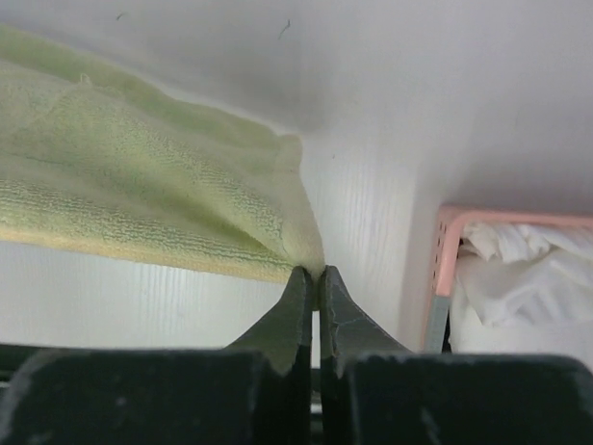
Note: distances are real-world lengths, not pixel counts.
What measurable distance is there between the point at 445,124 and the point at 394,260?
0.424ft

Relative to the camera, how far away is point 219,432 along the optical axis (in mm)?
31

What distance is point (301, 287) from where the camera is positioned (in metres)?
0.118

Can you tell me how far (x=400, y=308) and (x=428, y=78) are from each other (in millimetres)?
209

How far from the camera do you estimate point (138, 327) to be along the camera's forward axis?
16.10 inches

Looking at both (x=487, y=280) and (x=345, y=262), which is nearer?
(x=487, y=280)

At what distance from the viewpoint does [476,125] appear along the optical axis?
0.354m

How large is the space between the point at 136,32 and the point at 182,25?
1.55 inches

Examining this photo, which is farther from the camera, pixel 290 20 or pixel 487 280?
pixel 290 20

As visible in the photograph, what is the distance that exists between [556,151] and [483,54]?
0.354 feet

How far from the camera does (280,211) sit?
0.154 m

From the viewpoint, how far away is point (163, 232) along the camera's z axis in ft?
0.517

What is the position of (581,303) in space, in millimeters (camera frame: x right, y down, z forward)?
(219, 62, 303)

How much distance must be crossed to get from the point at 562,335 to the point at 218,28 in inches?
14.77

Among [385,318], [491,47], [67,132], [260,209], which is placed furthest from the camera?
[385,318]

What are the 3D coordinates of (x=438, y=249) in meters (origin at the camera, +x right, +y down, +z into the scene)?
(0.120, 0.023, 0.343)

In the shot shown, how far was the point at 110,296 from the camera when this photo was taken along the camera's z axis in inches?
15.91

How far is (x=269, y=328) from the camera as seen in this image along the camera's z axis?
89 millimetres

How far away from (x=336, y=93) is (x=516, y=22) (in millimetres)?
161

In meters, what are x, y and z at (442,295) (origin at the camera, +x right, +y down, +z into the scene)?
(0.108, 0.054, 0.300)

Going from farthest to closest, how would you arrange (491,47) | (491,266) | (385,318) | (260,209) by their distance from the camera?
1. (385,318)
2. (491,47)
3. (491,266)
4. (260,209)

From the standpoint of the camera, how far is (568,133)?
1.150 ft
